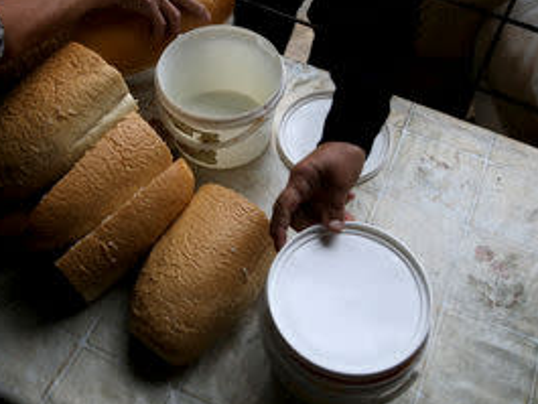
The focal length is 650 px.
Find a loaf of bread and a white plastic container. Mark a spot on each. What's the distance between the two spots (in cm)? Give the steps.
Loaf of bread: pixel (202, 275), depth ≈ 73.5 cm
White plastic container: pixel (346, 317), depth ≈ 70.4 cm
Gap in the image plane ≈ 16.3 cm
Depth gap = 73.5 − 70.4 = 3.1 cm
Straight-line distance = √(gap in the image plane² + depth gap²) = √(16.3² + 3.1²) = 16.6 cm
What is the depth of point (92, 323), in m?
0.81
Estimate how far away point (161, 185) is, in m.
0.78
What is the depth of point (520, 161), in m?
0.98
